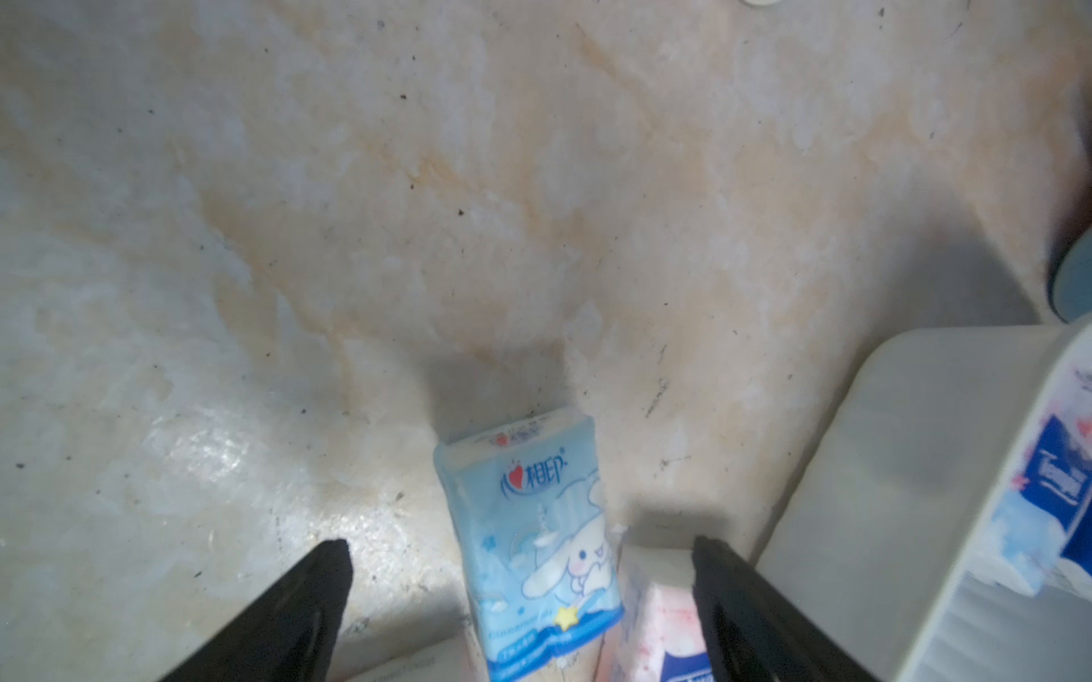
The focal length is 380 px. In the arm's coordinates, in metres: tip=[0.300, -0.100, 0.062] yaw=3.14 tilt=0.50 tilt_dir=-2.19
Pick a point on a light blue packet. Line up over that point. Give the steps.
Light blue packet: pixel (526, 503)
Where the gripper would land: (514, 525)
Offset right in the image: about 0.004 m
Offset up in the image: about 0.005 m
Image right, in the arm's axes = (cos(yaw), sin(yaw)) = (cos(3.14), sin(3.14)) = (-1.000, 0.002)
Image up, in the arm's axes = (-sin(yaw), cos(yaw)) = (-0.002, -1.000)
Move = offset right * image right + offset up * image up = 0.004 * (-1.000, 0.002) + 0.005 * (-0.002, -1.000) = (-0.004, -0.005) m
Target = tip + move = (0.300, -0.100) + (-0.004, -0.005) = (0.296, -0.105) m
Distance to move = sqrt((-0.004)^2 + (-0.005)^2) = 0.006 m
Already lined up (within 0.02 m)? 0.006 < 0.02, so yes
